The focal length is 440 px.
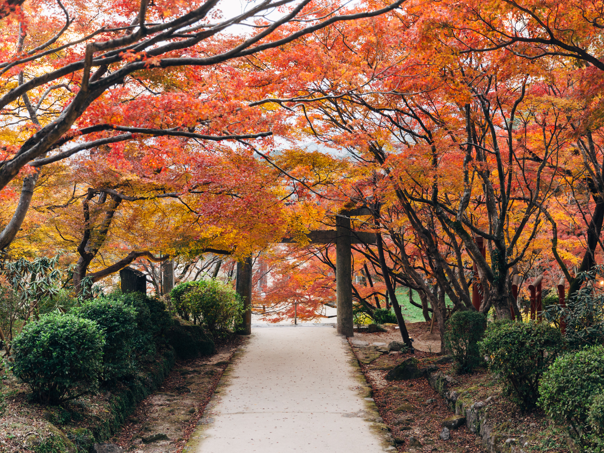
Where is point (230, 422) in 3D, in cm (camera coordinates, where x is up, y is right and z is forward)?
(-240, -87, 539)

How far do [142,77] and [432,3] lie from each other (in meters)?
3.88

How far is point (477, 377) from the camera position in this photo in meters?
6.20

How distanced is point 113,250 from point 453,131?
8.51 meters

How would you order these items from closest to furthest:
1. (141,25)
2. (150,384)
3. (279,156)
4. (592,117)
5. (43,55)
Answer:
(141,25) → (43,55) → (592,117) → (150,384) → (279,156)

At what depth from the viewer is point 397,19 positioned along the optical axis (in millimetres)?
6219

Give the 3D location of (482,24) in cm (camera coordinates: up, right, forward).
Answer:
(230, 206, 500)

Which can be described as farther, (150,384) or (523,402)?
(150,384)

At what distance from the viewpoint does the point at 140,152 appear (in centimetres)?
753

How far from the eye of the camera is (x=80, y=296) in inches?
287

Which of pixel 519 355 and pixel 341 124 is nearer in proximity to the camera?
pixel 519 355

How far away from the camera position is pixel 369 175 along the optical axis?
851cm

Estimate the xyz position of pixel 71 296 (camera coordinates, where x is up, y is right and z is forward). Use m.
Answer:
(-1.29, -4.26, 8.10)

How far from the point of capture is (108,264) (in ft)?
42.2

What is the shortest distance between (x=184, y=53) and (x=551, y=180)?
5701 mm

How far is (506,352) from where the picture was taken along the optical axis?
181 inches

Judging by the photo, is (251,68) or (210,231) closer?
(251,68)

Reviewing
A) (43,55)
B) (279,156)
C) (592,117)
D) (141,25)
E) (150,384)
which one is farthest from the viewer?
(279,156)

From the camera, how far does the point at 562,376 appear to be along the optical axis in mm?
3589

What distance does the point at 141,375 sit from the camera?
6.44m

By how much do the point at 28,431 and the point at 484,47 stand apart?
6.36m

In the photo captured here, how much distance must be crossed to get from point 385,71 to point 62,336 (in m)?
5.13

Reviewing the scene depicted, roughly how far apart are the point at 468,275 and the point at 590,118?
8694 millimetres
